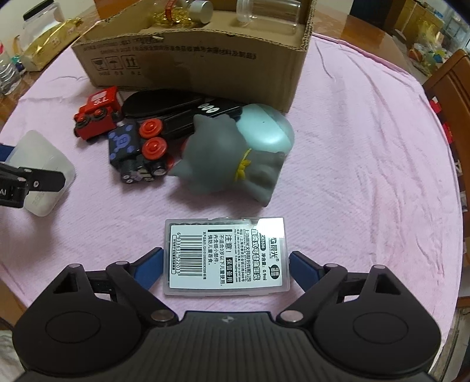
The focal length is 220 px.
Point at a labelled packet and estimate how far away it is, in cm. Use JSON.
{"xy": [222, 256], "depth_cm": 13.4}
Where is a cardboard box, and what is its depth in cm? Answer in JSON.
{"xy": [221, 58], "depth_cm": 14.9}
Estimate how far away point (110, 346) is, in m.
0.039
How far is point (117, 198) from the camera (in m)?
0.169
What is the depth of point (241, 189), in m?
0.142
